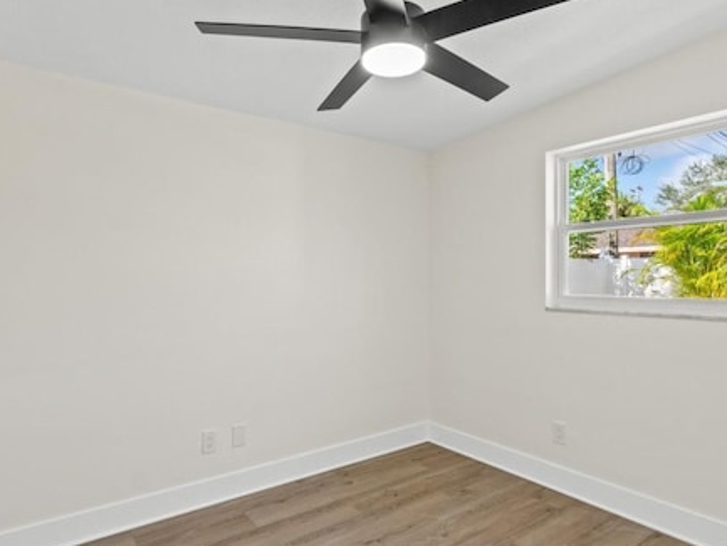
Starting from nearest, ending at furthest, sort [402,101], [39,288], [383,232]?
[39,288]
[402,101]
[383,232]

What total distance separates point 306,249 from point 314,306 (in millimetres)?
380

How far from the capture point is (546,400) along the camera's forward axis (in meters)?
2.95

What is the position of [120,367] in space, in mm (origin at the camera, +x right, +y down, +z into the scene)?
(-1244, 481, 2406)

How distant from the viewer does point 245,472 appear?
2.79 metres

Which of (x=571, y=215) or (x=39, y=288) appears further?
(x=571, y=215)

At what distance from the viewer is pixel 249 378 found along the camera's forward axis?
284 centimetres

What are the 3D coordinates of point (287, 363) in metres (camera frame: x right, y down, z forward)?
(-0.48, 0.58, 3.01)

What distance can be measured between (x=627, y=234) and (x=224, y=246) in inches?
91.3

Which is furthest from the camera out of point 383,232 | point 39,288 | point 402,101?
point 383,232

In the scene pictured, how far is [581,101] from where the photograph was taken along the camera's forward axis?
281 centimetres

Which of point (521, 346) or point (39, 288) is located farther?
point (521, 346)

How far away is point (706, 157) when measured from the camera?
245cm

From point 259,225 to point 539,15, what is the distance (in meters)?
1.81

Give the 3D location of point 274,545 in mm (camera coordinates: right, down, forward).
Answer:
(-432, 1315, 2276)

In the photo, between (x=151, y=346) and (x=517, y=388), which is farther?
(x=517, y=388)

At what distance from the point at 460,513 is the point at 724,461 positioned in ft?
4.20

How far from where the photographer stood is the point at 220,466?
272cm

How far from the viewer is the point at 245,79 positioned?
2.45m

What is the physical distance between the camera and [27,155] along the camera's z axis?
7.18 feet

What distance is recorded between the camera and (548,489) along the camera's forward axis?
9.34 ft

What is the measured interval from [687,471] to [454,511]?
117 centimetres

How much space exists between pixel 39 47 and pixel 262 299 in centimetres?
162
